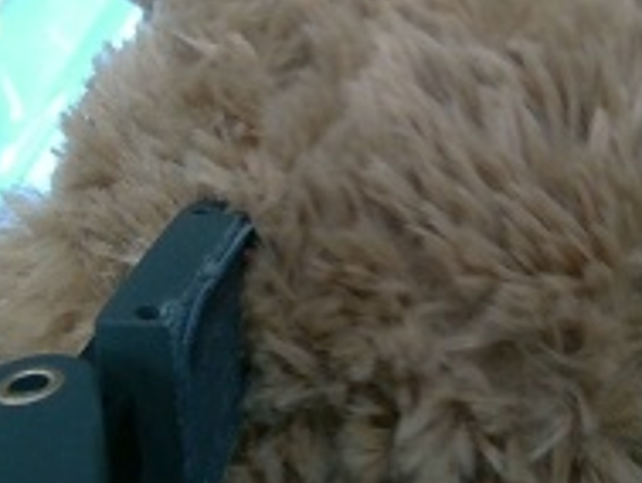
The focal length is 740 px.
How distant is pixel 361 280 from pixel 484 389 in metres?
0.02

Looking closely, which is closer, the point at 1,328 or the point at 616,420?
the point at 616,420

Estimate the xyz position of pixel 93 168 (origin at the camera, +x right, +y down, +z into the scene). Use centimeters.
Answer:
(-3.0, -1.0, 10.3)

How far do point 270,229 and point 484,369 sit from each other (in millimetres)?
29

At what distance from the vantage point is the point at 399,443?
8.2 centimetres

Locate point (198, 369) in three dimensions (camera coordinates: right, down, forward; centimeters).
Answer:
(-1.1, 1.2, 7.3)

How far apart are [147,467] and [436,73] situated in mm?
53

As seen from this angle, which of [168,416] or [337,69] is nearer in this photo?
[168,416]

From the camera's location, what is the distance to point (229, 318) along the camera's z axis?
0.08 meters

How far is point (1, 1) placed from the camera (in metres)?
0.31

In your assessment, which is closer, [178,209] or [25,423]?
[25,423]

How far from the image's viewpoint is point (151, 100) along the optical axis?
0.10 m

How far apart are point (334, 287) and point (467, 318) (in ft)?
0.05

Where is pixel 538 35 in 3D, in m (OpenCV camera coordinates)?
(0.027, -0.025, 0.088)

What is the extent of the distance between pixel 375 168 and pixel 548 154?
0.066 feet

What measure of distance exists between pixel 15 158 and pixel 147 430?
22.4 cm

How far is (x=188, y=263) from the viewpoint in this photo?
78mm

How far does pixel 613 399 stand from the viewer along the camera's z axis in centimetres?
7.9

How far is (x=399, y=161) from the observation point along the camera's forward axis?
85mm

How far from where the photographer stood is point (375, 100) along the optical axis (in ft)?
0.29

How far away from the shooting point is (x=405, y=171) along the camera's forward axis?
0.09 m
